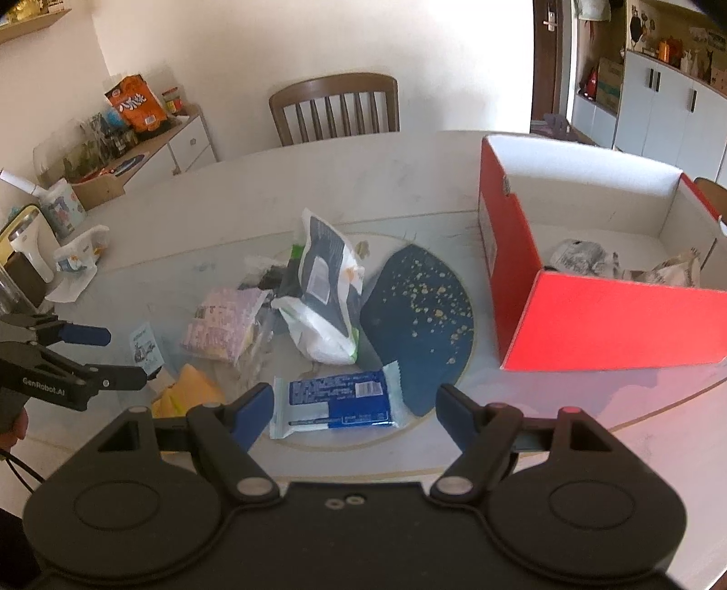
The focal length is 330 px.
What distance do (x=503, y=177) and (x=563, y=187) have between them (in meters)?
0.141

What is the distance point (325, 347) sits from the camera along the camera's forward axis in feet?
0.803

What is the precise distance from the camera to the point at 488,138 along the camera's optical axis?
0.292 m

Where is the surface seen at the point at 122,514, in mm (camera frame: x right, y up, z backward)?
(-40, -35, -39)

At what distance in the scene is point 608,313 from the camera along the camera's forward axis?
17.5cm

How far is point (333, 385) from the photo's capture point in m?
0.247

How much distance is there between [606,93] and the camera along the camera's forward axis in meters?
1.608

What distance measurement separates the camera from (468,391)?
24.3 cm

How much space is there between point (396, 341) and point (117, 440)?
0.237 metres

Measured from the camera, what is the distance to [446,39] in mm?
875

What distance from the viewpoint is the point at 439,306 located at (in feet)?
0.984

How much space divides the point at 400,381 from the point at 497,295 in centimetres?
11.2

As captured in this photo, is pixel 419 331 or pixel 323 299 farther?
pixel 419 331

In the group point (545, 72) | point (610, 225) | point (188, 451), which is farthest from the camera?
point (545, 72)

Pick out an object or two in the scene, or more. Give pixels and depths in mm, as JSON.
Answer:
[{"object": "dark blue speckled mat", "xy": [423, 318], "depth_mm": 294}, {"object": "blue packet", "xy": [339, 400], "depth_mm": 239}, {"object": "red box", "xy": [605, 318], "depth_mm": 179}, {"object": "sideboard", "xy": [141, 149], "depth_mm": 833}, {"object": "wooden chair", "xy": [335, 87], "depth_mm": 993}]

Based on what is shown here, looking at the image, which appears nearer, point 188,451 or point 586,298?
point 188,451

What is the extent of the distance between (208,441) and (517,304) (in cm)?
20.0

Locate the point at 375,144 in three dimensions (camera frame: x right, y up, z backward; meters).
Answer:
(0.034, 0.296, -0.554)
